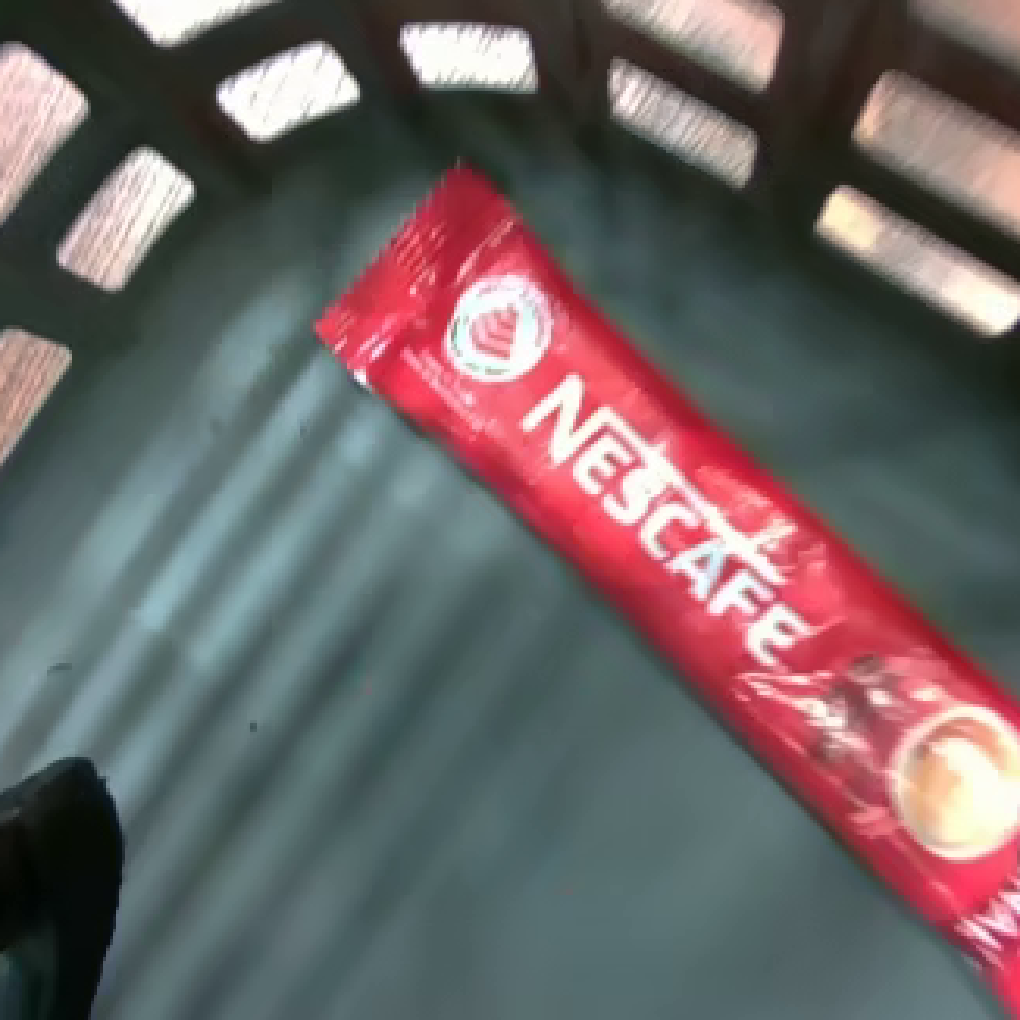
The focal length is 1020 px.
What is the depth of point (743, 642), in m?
0.135
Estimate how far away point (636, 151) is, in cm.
13.7
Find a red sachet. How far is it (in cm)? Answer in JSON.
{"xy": [890, 733], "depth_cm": 13.1}
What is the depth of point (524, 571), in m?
0.145
